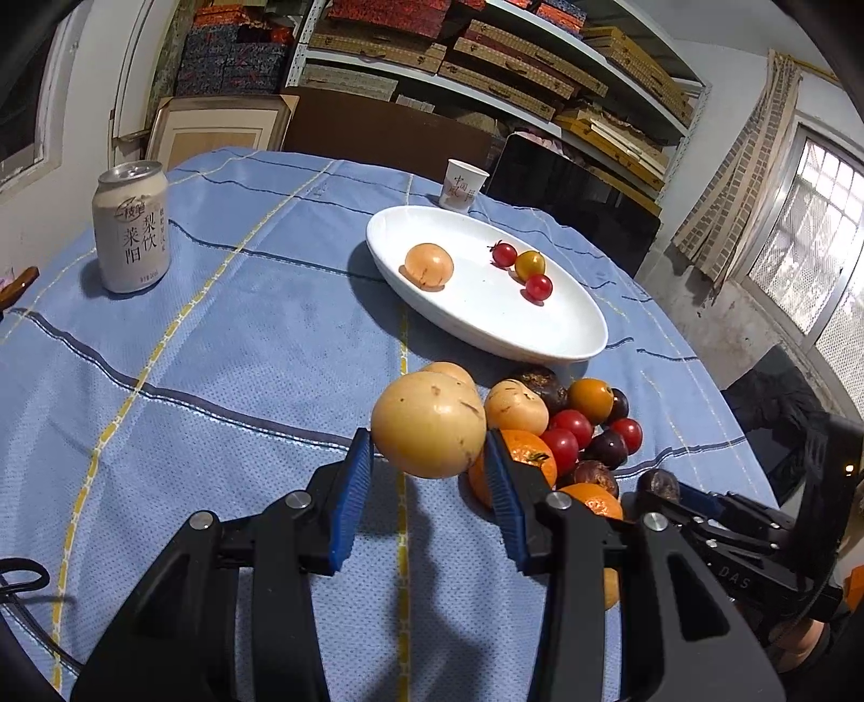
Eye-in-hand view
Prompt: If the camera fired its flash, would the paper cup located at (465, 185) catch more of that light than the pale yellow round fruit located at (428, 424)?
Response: No.

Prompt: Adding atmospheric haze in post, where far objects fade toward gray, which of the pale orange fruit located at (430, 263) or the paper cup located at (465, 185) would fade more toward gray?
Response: The paper cup.

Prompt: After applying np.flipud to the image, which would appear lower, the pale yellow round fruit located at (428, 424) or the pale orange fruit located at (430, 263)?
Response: The pale orange fruit.

